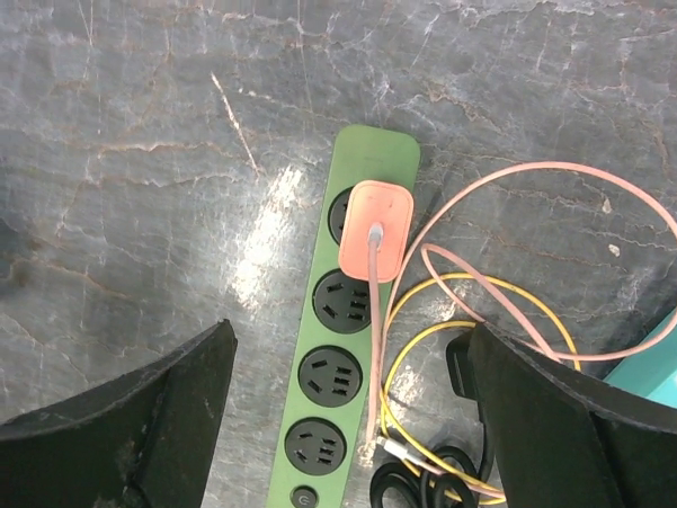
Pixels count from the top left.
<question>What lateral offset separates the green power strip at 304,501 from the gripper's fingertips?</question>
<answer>Around 0.030 metres to the left.</answer>
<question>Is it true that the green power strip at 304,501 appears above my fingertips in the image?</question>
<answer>No.</answer>
